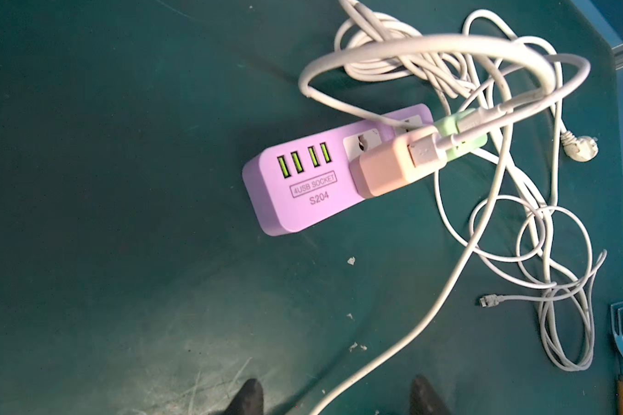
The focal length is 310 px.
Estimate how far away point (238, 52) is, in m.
0.20
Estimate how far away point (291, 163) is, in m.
0.18
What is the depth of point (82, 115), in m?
0.15
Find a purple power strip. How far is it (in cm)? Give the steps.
Position in the image: (297, 177)
Opposite edges: (315, 134), (343, 209)
Size in the image = √((343 − 315)² + (209 − 134)²) = 80 px
Physical size ≈ 4.7 cm
Distance from the camera = focal length × physical size ÷ size in the image = 310 × 4.7 ÷ 80 = 18.2 cm
